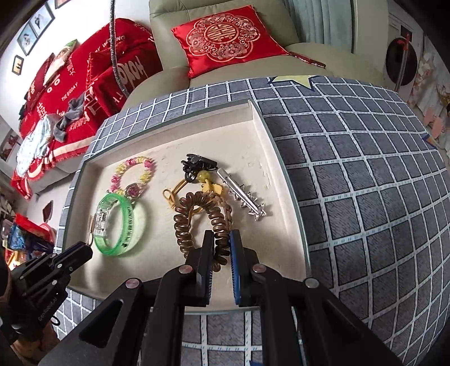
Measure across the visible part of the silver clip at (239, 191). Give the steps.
True size ≈ 6.5 cm
Opposite edges: (217, 170), (264, 216)
Apparent size = √((264 - 217)² + (216 - 170)²) = 66 px
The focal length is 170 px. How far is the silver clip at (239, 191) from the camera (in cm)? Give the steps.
Distance from the camera = focal length × true size / apparent size = 170 × 6.5 / 66 = 16.7 cm
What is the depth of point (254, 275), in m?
0.073
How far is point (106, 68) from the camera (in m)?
0.613
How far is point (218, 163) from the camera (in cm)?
19.3
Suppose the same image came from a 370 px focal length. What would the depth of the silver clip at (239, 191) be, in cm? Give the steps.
Distance from the camera = focal length × true size / apparent size = 370 × 6.5 / 66 = 36.4 cm
